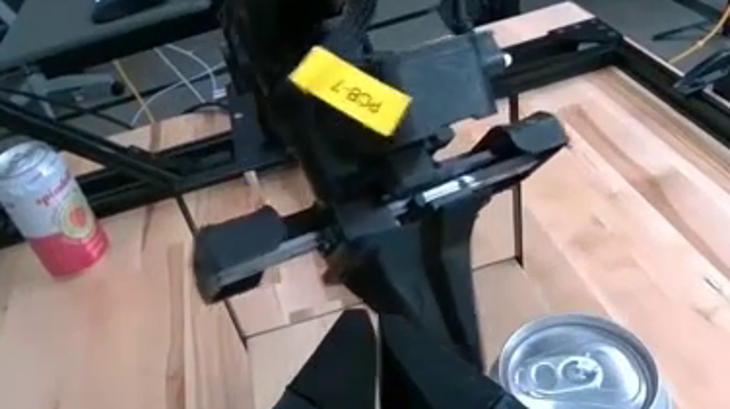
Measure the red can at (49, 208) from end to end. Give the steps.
Actual span: about 12.9 cm
Edge pixels: (11, 148), (86, 266)
Span in the image = sqrt((86 - 11)^2 + (266 - 148)^2) = 140 px
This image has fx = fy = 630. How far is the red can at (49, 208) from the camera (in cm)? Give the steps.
Distance = focal length * actual span / span in the image = 630 * 12.9 / 140 = 58.0 cm
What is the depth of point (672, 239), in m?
0.482
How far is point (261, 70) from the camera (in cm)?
27.2
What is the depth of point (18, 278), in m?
0.636
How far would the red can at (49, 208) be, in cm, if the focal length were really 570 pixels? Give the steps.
Distance = focal length * actual span / span in the image = 570 * 12.9 / 140 = 52.5 cm
